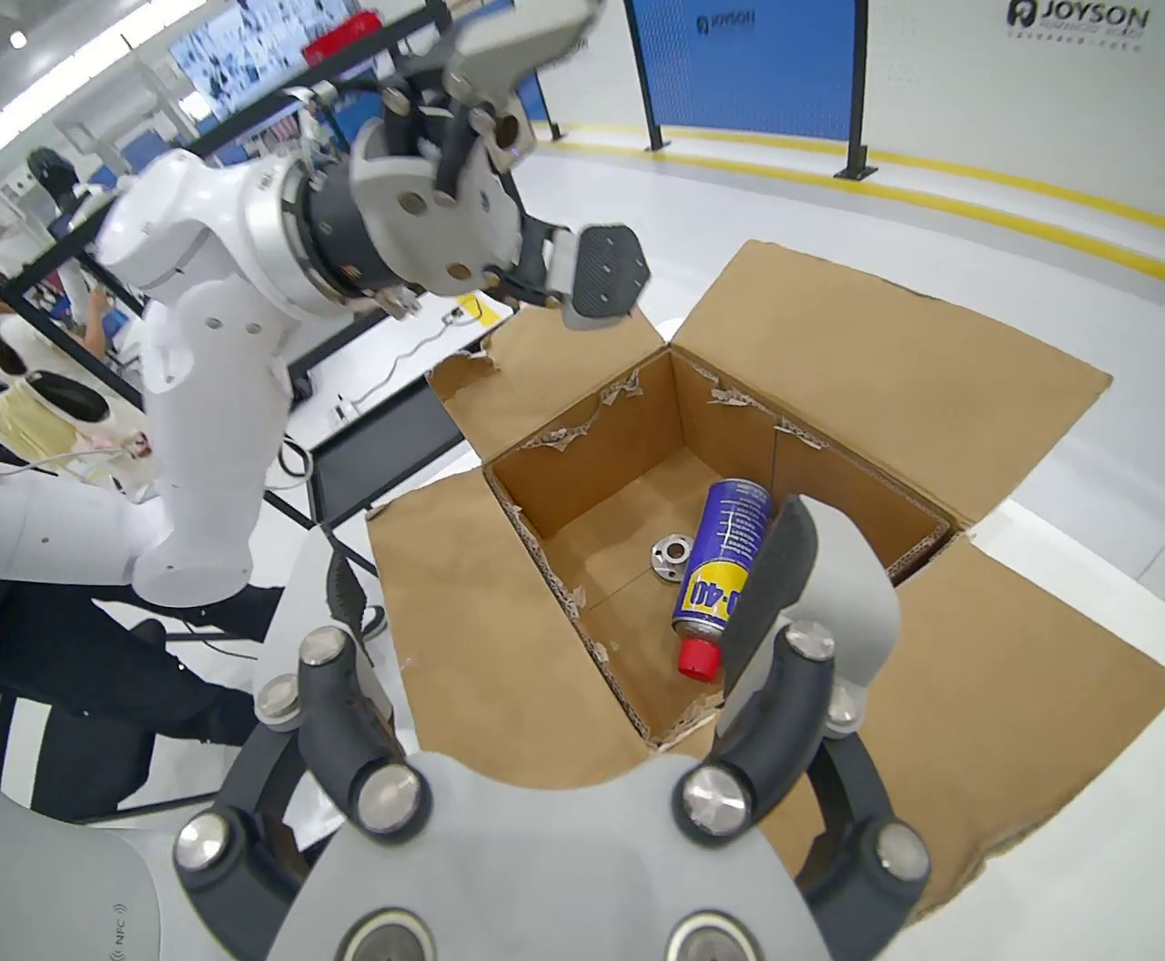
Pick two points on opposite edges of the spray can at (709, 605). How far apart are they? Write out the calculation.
Actual size ~ 19.2 cm
Opposite edges: (688, 676), (747, 481)
Apparent size = sqrt((747 - 688)**2 + (676 - 481)**2) = 204 px
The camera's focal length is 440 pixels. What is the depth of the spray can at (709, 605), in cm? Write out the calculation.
Distance = focal length * actual size / apparent size = 440 * 19.2 / 204 = 41.4 cm
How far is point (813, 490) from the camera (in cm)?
37.9
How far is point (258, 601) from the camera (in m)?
0.954
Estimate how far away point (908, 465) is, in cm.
29.0
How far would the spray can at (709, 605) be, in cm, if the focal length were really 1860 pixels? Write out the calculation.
Distance = focal length * actual size / apparent size = 1860 * 19.2 / 204 = 175.1 cm
